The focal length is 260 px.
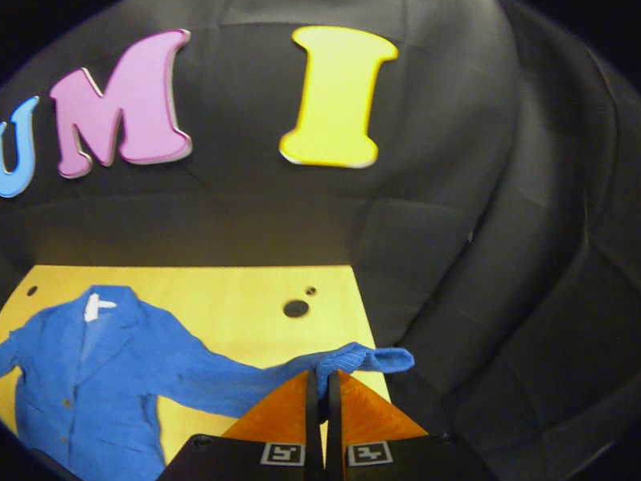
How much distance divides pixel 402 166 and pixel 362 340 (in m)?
0.388

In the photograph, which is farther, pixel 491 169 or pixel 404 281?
pixel 404 281

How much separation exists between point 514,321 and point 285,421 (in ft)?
2.135

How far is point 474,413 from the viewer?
1.622 ft

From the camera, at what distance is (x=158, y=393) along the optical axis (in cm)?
28.0

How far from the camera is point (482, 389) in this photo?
1.674 feet

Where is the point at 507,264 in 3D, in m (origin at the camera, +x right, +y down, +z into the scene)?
(0.450, 0.051, 0.504)

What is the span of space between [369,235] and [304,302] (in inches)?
8.83

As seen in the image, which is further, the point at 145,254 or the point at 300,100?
the point at 145,254

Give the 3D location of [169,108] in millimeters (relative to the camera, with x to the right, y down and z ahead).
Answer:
(-243, -254, 319)

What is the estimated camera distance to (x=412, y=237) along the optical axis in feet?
1.920

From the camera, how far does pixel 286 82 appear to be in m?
0.330

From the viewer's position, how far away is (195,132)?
0.363 m

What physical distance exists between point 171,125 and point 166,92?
7.1cm

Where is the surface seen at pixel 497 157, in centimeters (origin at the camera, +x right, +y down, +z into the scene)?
(40.7, -23.1, 46.8)

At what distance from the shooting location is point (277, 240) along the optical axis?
1.855 ft

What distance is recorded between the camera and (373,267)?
64.4 centimetres

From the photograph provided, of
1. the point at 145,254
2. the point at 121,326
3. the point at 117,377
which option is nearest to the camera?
the point at 117,377

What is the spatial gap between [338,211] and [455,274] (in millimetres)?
387

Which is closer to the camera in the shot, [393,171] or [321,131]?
[321,131]

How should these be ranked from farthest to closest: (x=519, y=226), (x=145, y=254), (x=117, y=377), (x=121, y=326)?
(x=145, y=254) > (x=519, y=226) > (x=121, y=326) > (x=117, y=377)

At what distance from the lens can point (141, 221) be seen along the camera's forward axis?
47.5 centimetres

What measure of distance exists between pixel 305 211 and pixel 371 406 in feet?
1.498
